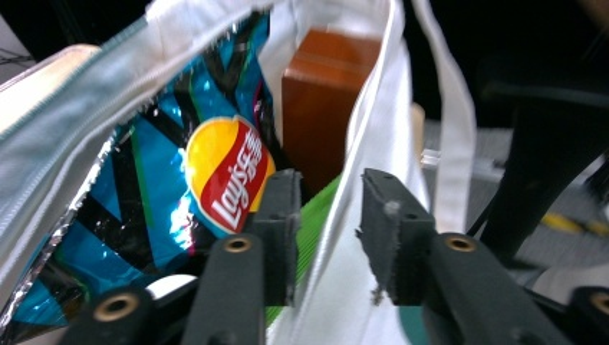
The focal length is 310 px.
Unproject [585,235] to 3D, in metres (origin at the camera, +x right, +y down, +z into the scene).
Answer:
(0.906, 0.201, 0.999)

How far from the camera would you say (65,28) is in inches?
46.76

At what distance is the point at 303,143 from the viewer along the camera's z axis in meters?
0.17

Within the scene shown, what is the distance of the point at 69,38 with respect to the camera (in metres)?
1.22

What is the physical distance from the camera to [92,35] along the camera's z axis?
48.04 inches

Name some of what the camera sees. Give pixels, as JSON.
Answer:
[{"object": "white rim cloth", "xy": [338, 243]}]

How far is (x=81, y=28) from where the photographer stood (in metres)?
1.18

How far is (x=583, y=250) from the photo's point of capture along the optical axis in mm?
960

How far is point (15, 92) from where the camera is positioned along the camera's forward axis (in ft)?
1.43

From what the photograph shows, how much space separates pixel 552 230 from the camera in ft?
3.30
